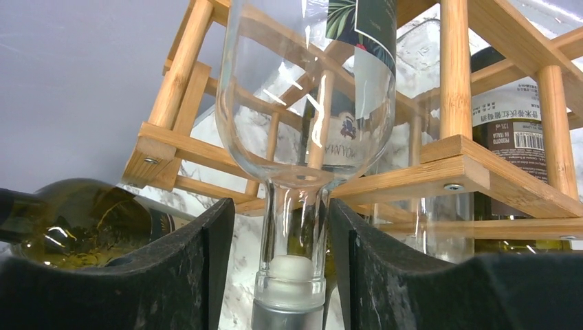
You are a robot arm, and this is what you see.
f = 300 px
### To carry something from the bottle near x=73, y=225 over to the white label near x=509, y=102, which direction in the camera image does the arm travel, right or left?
Right.

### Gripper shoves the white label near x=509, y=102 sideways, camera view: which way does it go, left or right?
Right.

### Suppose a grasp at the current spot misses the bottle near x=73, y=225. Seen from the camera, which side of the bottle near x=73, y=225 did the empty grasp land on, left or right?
Right.

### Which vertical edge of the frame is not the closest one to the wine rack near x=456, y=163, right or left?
Left.

